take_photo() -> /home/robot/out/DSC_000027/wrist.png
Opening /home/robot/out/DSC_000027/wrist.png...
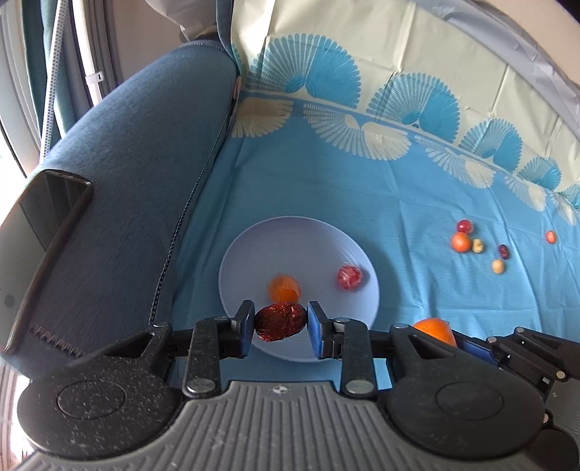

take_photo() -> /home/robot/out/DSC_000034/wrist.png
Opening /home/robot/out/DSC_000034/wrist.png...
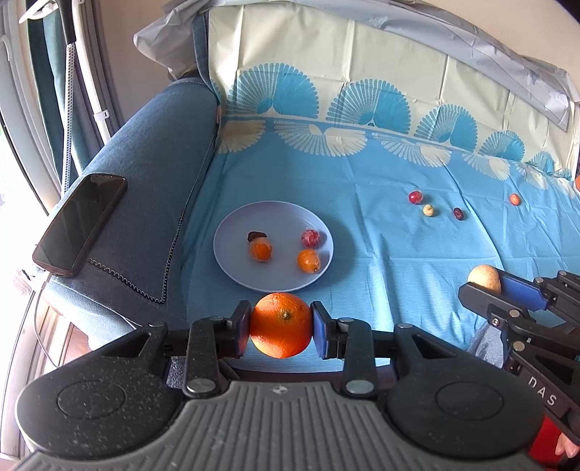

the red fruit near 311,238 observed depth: 455 millimeters
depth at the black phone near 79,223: 263 millimeters
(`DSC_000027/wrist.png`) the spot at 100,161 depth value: 215 millimeters
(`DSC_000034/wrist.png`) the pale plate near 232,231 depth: 469 millimeters
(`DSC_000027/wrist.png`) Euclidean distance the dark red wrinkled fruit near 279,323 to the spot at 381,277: 278 millimeters
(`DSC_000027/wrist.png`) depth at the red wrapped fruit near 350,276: 333 millimeters
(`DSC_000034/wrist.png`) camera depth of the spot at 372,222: 525 millimeters
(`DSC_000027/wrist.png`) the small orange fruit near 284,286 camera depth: 301 millimeters
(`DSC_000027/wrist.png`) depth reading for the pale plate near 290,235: 374 millimeters
